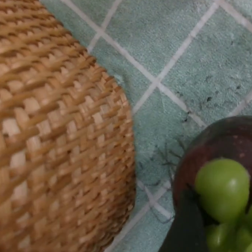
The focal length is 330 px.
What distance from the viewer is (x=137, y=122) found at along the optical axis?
0.570 ft

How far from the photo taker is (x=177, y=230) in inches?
3.47

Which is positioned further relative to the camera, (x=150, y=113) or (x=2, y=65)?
(x=150, y=113)

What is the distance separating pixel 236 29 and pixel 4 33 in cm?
9.9

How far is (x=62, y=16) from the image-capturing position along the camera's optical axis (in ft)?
0.608

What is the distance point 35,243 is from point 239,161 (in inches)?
2.70

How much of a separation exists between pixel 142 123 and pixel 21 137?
0.089m

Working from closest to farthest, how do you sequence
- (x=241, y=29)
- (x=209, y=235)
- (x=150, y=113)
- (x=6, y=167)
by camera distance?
1. (x=6, y=167)
2. (x=209, y=235)
3. (x=241, y=29)
4. (x=150, y=113)

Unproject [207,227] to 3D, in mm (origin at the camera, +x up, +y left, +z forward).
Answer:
(-35, -28, 111)

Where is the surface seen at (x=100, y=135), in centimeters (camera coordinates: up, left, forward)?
(-0.4, 1.0, 13.3)

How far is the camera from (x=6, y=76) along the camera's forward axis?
0.098 m

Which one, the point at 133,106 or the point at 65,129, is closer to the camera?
the point at 65,129

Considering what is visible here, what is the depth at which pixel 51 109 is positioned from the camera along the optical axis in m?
0.108

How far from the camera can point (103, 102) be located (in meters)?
0.145

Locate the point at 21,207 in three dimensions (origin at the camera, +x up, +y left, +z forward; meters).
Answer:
(-0.021, 0.026, 0.086)

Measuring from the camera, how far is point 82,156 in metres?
0.117

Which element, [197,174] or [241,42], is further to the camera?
[241,42]

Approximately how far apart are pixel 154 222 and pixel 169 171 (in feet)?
0.097

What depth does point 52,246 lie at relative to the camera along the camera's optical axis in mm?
100

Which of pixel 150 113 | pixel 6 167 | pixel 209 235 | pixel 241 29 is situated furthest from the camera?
pixel 150 113

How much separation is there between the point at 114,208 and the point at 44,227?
0.176ft

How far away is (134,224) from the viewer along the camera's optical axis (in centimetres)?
17.9

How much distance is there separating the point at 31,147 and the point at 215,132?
6.7cm
